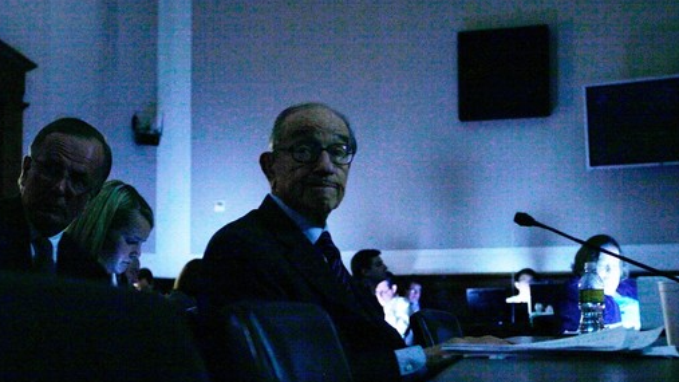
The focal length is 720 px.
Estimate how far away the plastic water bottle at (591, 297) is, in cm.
251.8
